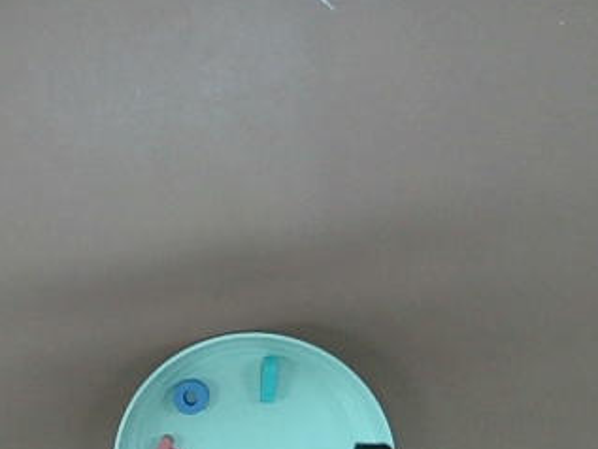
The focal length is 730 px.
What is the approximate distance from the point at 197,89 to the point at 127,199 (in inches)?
3.65

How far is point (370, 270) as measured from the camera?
1.770ft

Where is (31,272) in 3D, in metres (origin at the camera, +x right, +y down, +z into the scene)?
(-0.194, 0.035, 0.510)

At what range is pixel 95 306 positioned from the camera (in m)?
0.518

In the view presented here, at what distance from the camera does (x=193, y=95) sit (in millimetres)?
511

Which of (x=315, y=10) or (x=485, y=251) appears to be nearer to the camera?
(x=315, y=10)

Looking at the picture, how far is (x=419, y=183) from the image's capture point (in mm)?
537

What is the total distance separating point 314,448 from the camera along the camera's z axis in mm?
543

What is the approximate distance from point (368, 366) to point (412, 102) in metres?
0.191

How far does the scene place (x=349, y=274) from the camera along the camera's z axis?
0.538 meters

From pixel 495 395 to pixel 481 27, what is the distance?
0.263m

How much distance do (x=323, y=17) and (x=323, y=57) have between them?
28mm

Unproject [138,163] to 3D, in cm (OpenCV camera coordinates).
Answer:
(-11.5, -4.4, 51.1)

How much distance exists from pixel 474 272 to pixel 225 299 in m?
0.179

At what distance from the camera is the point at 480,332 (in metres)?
0.554

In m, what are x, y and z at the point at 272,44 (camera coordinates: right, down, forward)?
(-0.019, -0.127, 0.514)

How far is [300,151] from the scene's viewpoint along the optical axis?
0.524m

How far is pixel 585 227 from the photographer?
21.83 inches

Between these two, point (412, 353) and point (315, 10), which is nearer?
point (315, 10)

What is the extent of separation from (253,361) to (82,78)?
236mm
